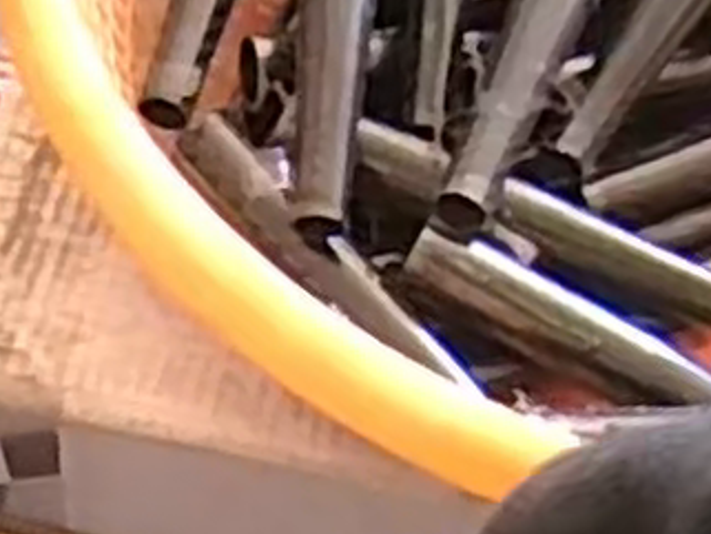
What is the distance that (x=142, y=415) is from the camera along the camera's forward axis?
0.474m

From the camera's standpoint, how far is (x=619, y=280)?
47.0cm

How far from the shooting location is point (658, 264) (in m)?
0.467

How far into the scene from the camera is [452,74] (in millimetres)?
488

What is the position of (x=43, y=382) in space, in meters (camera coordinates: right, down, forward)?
(-0.094, 0.035, 0.473)

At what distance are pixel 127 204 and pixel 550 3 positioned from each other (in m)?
0.176

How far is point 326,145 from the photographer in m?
0.452

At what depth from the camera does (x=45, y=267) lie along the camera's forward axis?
1.630ft

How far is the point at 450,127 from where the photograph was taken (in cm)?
47.2

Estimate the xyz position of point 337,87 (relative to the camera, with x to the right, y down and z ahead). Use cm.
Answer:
(-0.5, -5.2, 45.9)

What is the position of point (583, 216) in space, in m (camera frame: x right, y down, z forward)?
(0.067, -0.015, 0.471)

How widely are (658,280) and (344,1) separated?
0.123 meters

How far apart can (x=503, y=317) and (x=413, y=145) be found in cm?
6.0

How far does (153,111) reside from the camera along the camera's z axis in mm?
472

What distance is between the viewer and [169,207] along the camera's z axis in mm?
359
